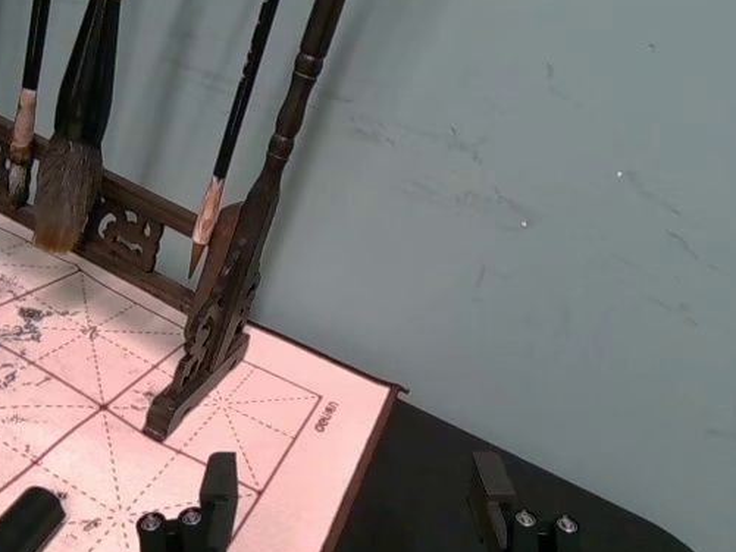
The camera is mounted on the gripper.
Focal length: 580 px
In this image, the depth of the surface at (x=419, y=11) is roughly 35.8 centimeters.
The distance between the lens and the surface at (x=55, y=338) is 33.8 centimeters.
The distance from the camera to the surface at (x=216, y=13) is 37.8 centimeters.
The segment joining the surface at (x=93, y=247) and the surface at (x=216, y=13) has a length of 17.5 centimeters.
